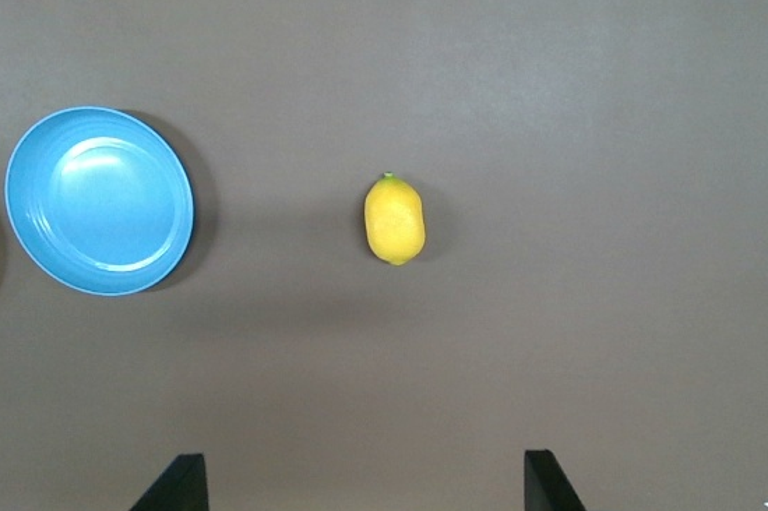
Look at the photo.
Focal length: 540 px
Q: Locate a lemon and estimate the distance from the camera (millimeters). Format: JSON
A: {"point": [394, 219], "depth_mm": 525}
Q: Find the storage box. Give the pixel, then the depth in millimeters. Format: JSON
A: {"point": null, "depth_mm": null}
